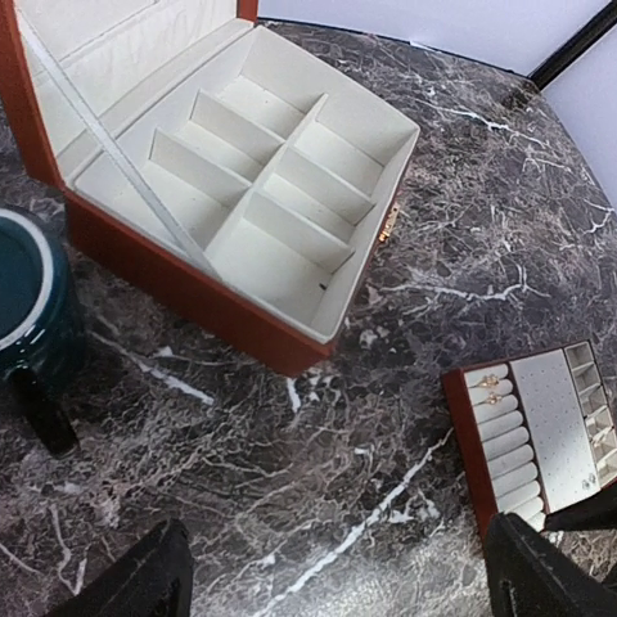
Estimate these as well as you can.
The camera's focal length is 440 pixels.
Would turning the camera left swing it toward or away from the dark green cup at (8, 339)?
Toward

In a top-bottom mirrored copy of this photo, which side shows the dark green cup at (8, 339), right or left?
Left

